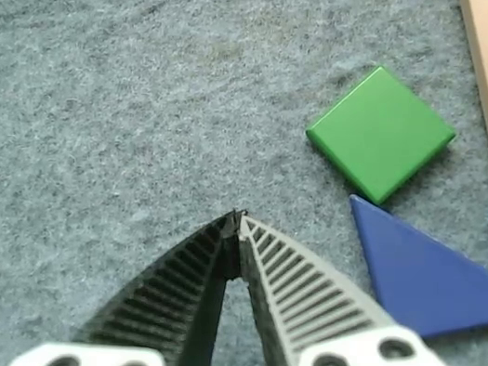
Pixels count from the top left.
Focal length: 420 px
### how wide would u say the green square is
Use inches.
Approximately 1.4 in

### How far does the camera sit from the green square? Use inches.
Approximately 5.5 in

